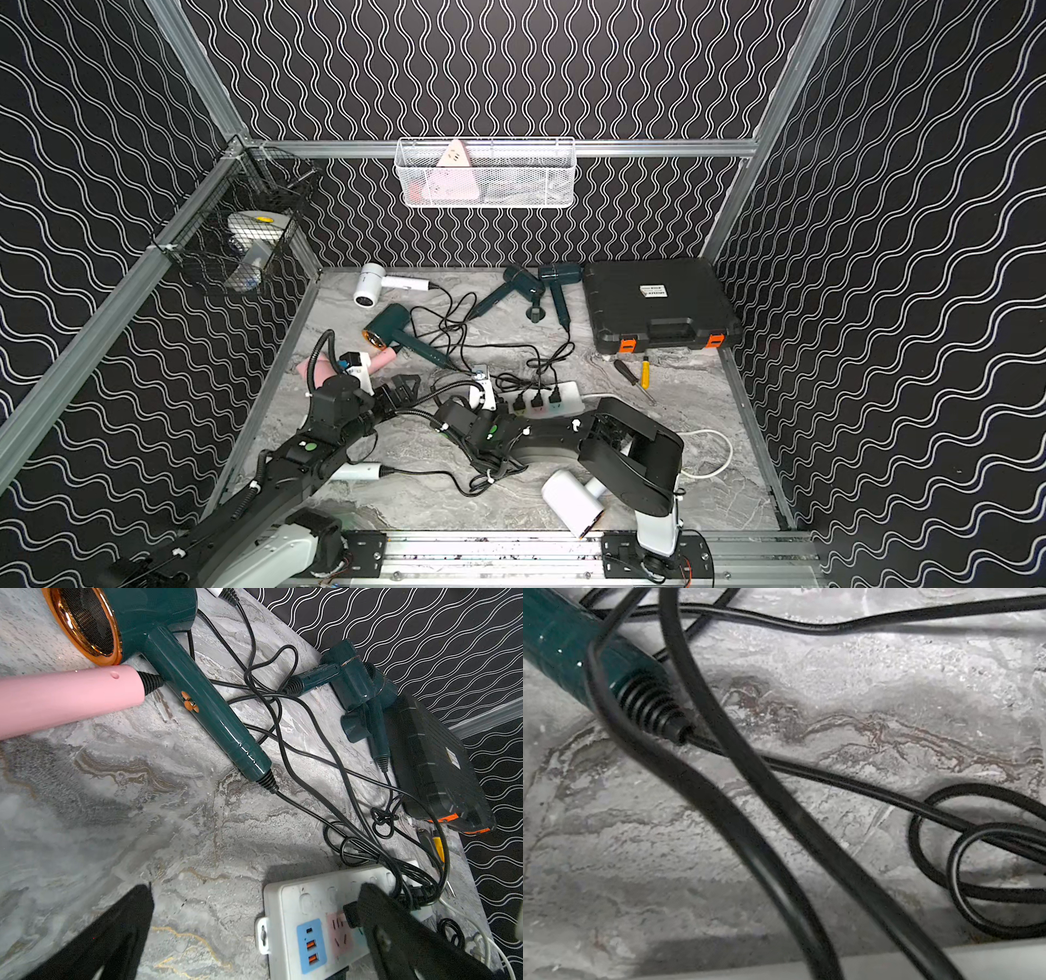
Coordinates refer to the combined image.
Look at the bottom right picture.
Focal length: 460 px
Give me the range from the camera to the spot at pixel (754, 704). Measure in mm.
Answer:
223mm
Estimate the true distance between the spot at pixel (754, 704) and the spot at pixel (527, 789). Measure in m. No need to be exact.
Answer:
0.10m
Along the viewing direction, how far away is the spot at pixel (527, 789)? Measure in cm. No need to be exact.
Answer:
21cm
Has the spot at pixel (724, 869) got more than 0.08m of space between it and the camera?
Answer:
Yes
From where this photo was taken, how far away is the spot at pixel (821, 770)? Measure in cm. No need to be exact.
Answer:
20cm
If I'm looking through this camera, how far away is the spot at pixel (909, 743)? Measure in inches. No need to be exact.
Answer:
8in
